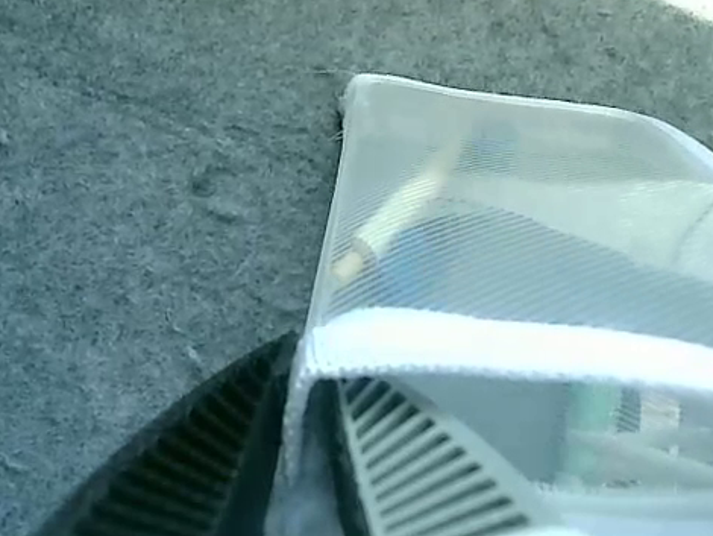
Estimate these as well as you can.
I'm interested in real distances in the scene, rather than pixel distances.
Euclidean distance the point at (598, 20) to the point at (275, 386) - 0.247 meters
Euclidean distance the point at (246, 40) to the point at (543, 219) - 0.143 meters
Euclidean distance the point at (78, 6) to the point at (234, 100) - 0.077 meters
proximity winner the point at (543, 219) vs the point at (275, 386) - The point at (275, 386)
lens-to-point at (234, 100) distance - 0.283 meters
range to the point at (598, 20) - 0.300 meters
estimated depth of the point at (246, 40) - 0.286 meters
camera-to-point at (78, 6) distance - 0.281 meters
